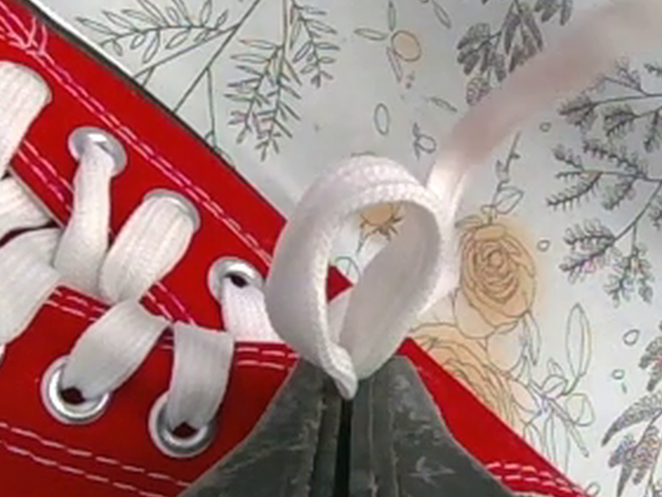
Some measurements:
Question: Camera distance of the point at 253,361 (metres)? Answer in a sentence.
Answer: The point at 253,361 is at a depth of 0.153 m.

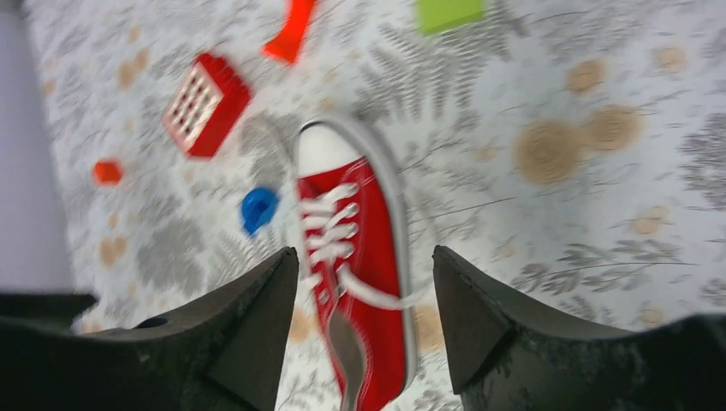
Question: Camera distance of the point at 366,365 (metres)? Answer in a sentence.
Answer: The point at 366,365 is at a depth of 0.276 m.

